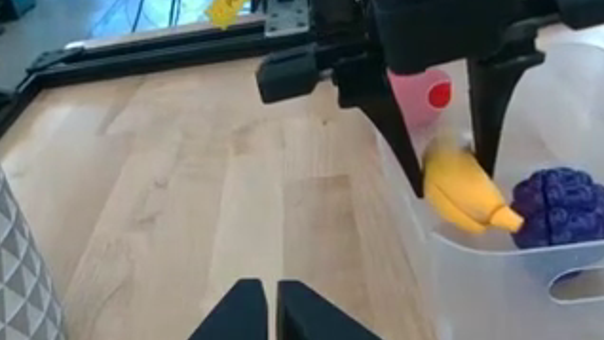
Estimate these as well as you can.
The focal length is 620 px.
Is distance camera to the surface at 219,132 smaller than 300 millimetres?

no

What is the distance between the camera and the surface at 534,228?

336 millimetres

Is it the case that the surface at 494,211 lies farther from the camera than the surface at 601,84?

no

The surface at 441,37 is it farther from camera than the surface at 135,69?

no

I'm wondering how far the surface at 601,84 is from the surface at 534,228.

110 millimetres

